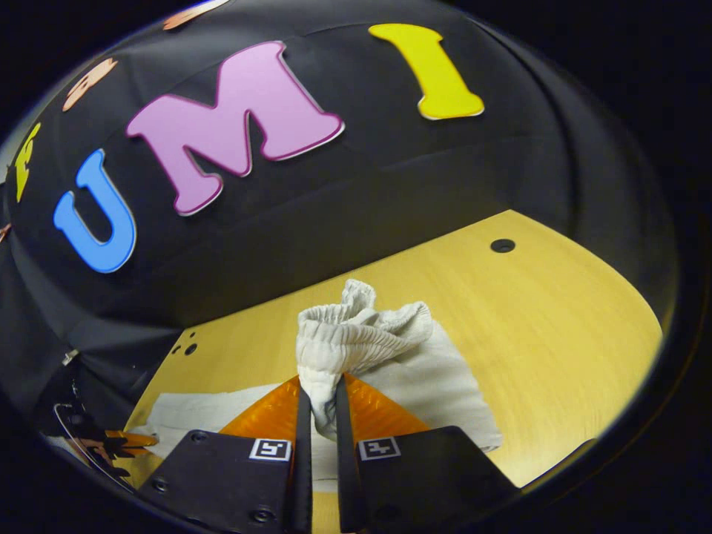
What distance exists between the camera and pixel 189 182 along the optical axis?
0.364 metres

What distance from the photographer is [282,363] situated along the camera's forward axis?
0.356m

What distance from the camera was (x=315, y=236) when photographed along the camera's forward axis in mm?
503

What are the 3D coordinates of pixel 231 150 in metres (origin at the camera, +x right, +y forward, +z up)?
(-0.225, 0.357, 0.255)

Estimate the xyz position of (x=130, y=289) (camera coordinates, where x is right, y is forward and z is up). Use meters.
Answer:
(-0.599, 0.423, -0.066)

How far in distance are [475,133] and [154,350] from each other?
1200 mm

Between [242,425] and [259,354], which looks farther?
[259,354]

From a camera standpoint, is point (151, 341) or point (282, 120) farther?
point (151, 341)

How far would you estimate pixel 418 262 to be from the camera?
489mm

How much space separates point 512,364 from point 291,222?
472 mm

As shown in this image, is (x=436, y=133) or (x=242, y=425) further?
(x=436, y=133)

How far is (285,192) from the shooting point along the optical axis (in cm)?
43.3

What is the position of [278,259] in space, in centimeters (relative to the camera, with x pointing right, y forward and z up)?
(-17.4, 51.7, 1.9)

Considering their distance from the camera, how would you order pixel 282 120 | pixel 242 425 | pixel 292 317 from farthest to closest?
1. pixel 292 317
2. pixel 282 120
3. pixel 242 425

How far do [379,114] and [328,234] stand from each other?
1.017 ft

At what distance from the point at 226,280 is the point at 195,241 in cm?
13.7

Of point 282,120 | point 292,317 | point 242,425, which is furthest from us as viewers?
point 292,317

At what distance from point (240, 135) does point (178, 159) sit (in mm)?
142

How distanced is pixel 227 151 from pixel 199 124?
0.100m

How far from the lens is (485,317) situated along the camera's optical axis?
0.288 metres

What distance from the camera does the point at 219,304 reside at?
555 millimetres

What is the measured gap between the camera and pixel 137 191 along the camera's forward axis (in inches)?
12.56

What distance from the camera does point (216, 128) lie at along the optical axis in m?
0.323
